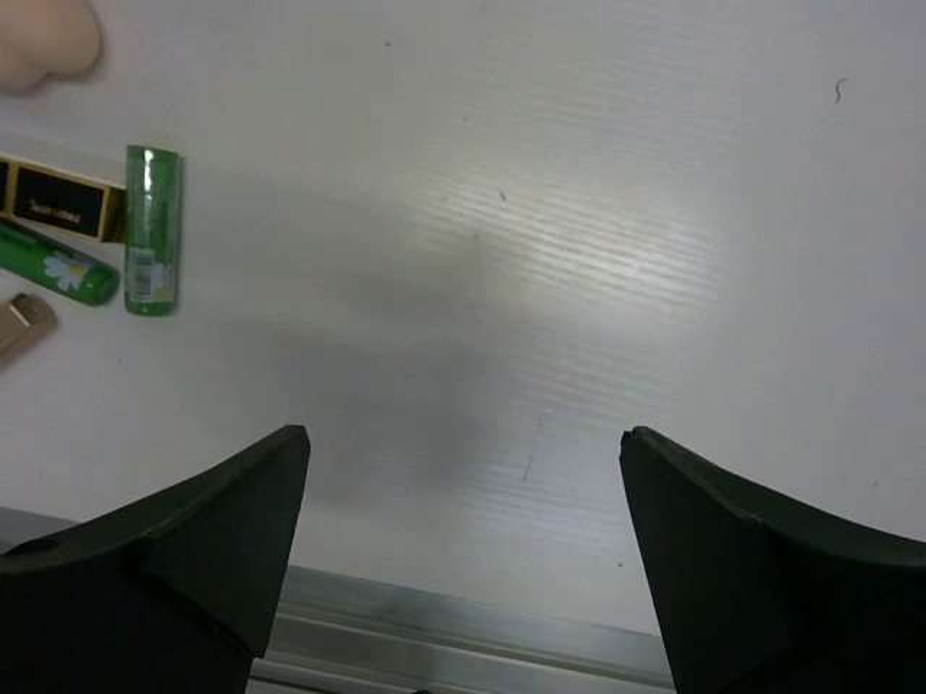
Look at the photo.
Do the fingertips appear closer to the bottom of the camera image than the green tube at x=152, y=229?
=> yes
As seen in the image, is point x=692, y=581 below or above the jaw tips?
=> below
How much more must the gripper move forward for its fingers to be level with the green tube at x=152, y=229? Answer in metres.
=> 0.107m
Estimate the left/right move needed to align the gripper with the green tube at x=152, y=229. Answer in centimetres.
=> 12.5cm to the left
